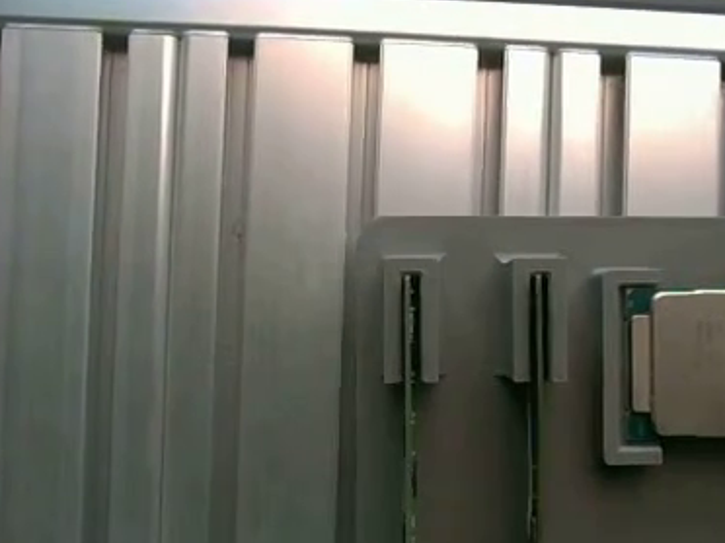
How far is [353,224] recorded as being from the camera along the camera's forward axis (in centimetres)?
24.7

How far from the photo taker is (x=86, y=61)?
0.830 feet

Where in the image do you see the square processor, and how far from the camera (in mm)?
(718, 362), 216 mm

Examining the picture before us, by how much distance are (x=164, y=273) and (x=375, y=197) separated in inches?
2.78

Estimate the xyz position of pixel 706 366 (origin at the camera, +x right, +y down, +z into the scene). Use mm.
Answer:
(101, 28, 216)

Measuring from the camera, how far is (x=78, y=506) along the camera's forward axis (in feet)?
0.801

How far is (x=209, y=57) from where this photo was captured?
0.825ft

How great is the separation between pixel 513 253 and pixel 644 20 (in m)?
0.089

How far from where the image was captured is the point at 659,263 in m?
0.233

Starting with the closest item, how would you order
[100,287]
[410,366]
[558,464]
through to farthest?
1. [410,366]
2. [558,464]
3. [100,287]

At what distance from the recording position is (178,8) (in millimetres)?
253

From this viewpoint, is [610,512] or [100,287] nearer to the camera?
[610,512]

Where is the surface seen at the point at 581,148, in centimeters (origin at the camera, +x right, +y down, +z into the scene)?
(7.1, -4.0, 24.4)

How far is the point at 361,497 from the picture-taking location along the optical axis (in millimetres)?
236

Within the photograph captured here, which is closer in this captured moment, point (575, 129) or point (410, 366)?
point (410, 366)

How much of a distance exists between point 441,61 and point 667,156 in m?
0.079

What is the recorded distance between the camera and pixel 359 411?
9.37 inches

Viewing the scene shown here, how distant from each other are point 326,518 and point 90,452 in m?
0.077
